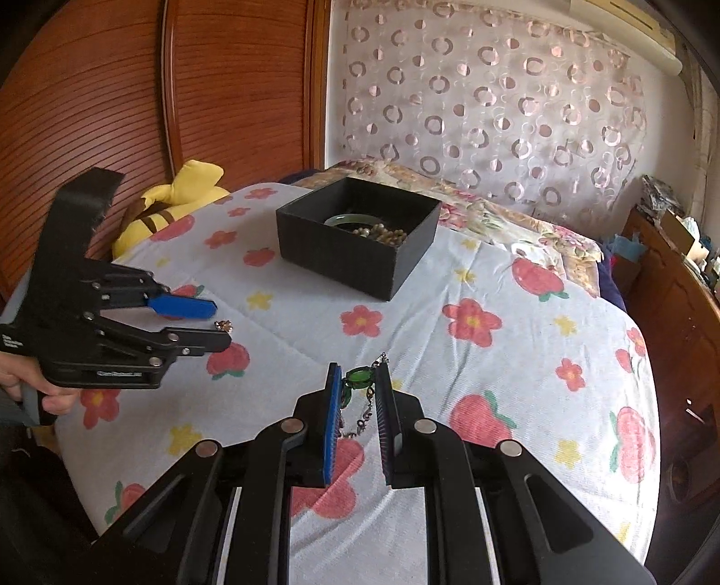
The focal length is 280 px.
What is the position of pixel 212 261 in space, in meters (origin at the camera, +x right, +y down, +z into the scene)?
(-0.166, -0.036, 0.284)

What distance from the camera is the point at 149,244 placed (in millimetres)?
313

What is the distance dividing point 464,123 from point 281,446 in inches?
82.26

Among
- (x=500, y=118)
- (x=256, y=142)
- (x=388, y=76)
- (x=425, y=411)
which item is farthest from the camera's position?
(x=388, y=76)

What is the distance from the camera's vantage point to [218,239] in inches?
12.62

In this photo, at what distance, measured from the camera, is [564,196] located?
4.893ft

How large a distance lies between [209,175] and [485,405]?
0.754 metres

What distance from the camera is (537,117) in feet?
4.240

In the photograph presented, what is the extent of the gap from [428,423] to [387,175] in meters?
1.313

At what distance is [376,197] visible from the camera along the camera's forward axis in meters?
0.324

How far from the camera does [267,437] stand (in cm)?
6.9

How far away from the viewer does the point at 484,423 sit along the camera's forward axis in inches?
6.29

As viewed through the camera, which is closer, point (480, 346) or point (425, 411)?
point (425, 411)

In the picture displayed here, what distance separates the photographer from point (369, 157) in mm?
2070

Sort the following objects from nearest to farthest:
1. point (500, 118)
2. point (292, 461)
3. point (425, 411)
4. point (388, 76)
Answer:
1. point (292, 461)
2. point (425, 411)
3. point (500, 118)
4. point (388, 76)

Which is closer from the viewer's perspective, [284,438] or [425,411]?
[284,438]

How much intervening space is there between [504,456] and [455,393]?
0.125 meters

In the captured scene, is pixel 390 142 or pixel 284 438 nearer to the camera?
pixel 284 438

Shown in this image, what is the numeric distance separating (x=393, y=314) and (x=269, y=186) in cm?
36.7

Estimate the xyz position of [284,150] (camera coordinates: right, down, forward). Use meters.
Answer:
(-0.339, -0.650, 1.124)

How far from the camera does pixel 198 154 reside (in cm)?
74.4

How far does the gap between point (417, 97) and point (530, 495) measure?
7.112ft

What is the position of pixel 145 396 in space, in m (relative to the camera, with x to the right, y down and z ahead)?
(-0.162, 0.076, 0.154)
